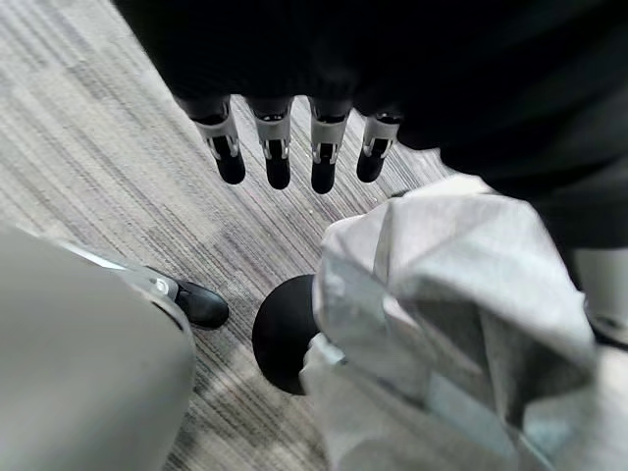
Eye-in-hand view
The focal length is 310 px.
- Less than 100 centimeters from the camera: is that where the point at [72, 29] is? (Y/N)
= Y
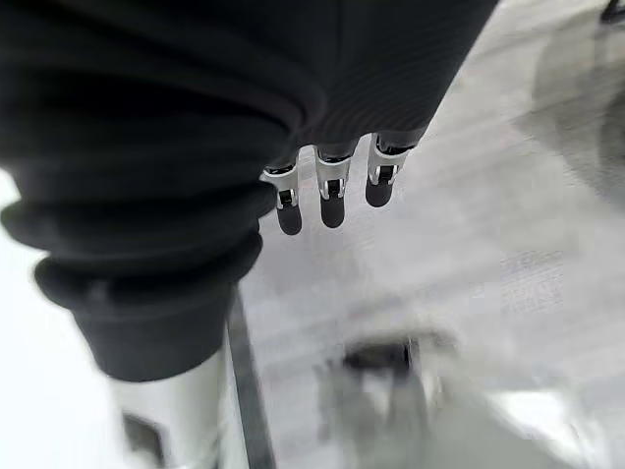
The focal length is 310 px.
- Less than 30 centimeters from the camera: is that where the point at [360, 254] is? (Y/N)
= N
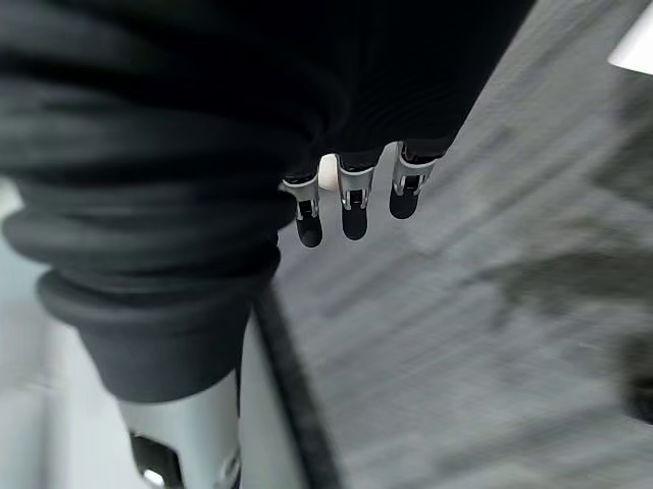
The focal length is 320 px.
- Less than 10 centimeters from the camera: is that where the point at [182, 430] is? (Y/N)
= Y
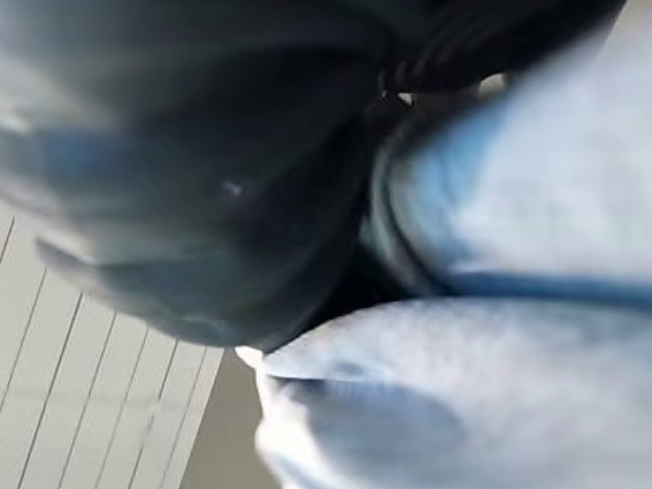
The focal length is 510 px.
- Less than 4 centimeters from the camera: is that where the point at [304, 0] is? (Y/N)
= N
